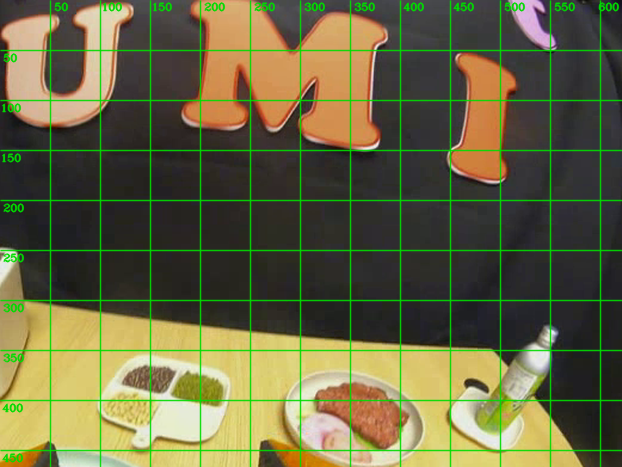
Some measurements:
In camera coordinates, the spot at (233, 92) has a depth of 26.0 in.
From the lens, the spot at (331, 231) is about 29.8 in away.
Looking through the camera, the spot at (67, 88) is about 23.8 in away.
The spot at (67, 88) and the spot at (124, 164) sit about 8.5 in from each other.
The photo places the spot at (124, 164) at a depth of 26.2 in.
